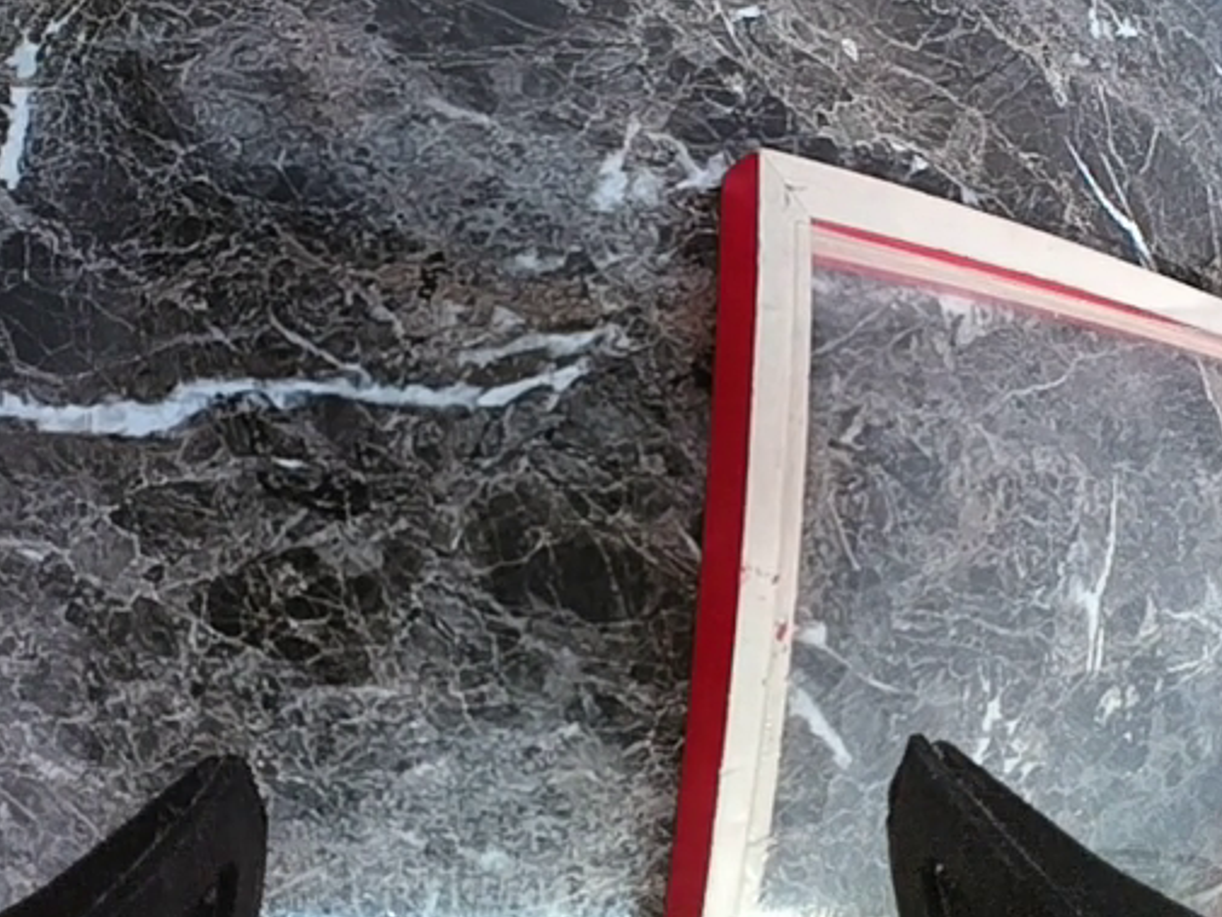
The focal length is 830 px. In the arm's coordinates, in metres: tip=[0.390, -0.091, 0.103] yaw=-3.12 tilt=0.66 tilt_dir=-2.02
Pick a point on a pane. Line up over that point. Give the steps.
Pane: pixel (1041, 526)
Going straight down, the gripper lands at: (445, 672)
Offset right in the image ~ 0.189 m
Offset up in the image ~ 0.022 m
Image right, in the arm's axes = (cos(yaw), sin(yaw)) = (cos(-3.12), sin(-3.12)) = (-1.000, -0.022)
Image up, in the arm's axes = (-sin(yaw), cos(yaw)) = (0.022, -1.000)
Move = offset right * image right + offset up * image up = 0.189 * (-1.000, -0.022) + 0.022 * (0.022, -1.000) = (-0.189, -0.026) m
Target = tip + move = (0.390, -0.091) + (-0.189, -0.026) = (0.201, -0.117) m
Length of the move = sqrt((-0.189)**2 + (-0.026)**2) = 0.191 m
Lined up to begin with (within 0.02 m)? 0.191 >= 0.02, so no
